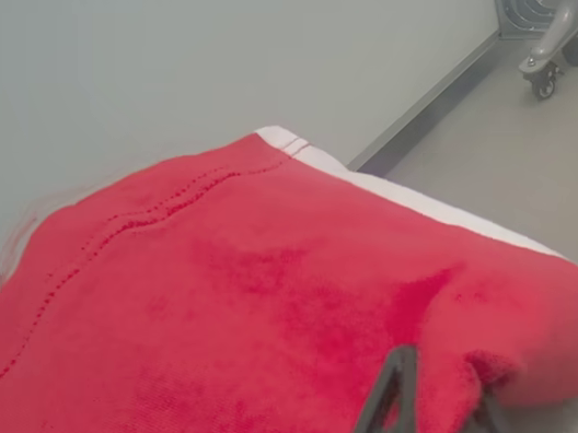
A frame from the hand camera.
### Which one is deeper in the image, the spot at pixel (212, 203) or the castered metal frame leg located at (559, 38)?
The castered metal frame leg located at (559, 38) is farther.

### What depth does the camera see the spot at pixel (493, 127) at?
Maybe 89.0cm.

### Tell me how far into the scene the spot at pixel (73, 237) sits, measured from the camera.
15.2cm from the camera.

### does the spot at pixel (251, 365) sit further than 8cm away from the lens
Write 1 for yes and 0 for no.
1

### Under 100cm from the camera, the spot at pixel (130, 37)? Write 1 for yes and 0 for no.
1

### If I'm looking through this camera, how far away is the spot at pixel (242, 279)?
Around 12.9cm.

